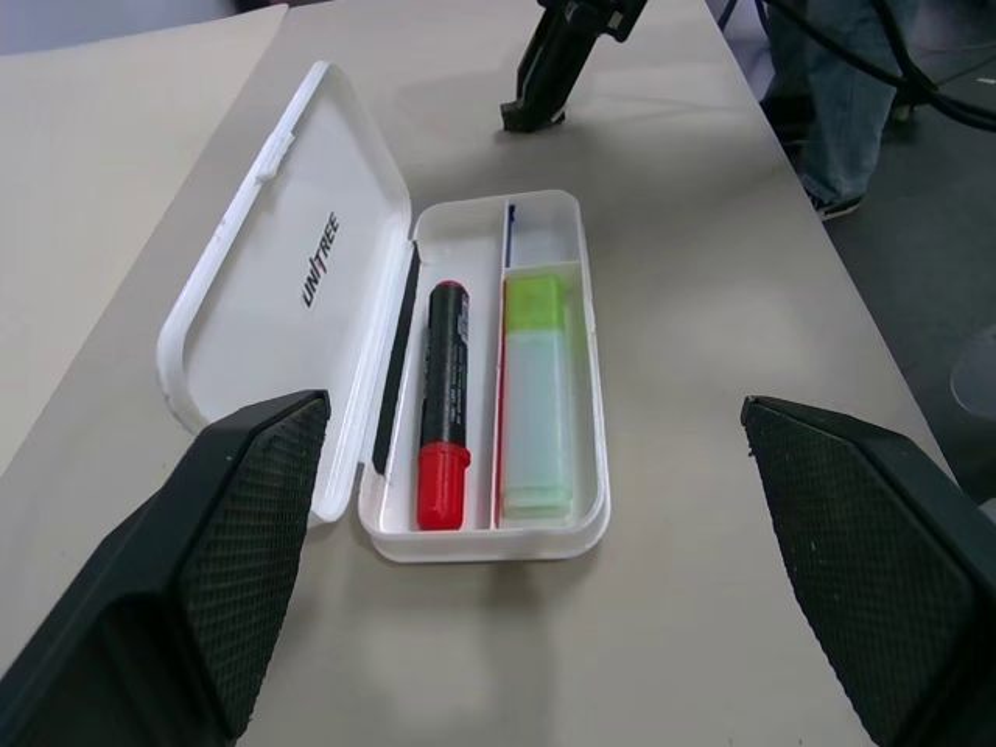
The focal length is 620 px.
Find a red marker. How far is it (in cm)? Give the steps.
Location: (444, 397)
Edge pixels: (421, 405), (465, 407)
Span in the image = sqrt((465 - 421)^2 + (407 - 405)^2) = 44 px
Real span: about 1.7 cm
Depth = focal length * real span / span in the image = 620 * 1.7 / 44 = 24.0 cm
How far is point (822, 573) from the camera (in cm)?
7.9
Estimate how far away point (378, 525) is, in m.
0.219
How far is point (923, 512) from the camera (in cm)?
6.3
